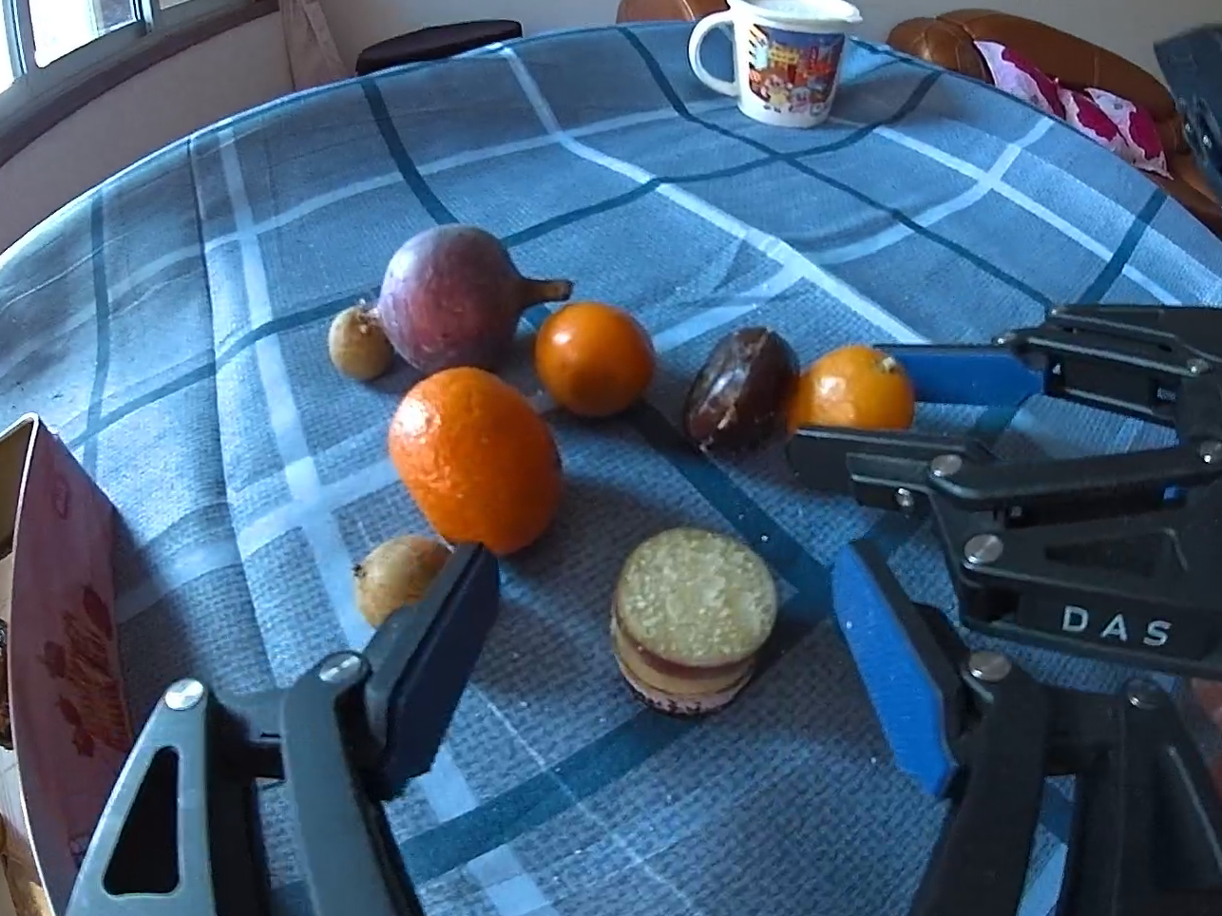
Someone behind the camera has a finger on the purple-red fruit at (451, 304). Should I tell them to slide it right or left to reach the printed mug at (789, 34)?
=> right
Moving straight from the camera at a steady speed, which of the dark wrinkled fruit at (736, 398) or the printed mug at (789, 34) would be reached later?
=> the printed mug
If you tore the picture into two strips with a vertical tear separating the printed mug at (789, 34) from the purple-red fruit at (451, 304), which strip would the purple-red fruit at (451, 304) be on, the left or right strip?
=> left
Were the two exactly the same model, which would appear tinier in this gripper's view, the dark wrinkled fruit at (736, 398) or the printed mug at (789, 34)?
=> the printed mug
If you slide a sheet of paper down over the printed photo from its top edge, which of the printed mug at (789, 34) or the purple-red fruit at (451, 304) gets hidden first?
=> the printed mug
To drag a selection box from the center of the printed mug at (789, 34) to the center of the purple-red fruit at (451, 304) in top-origin pixel coordinates, would the y displacement be positive or negative?
=> positive
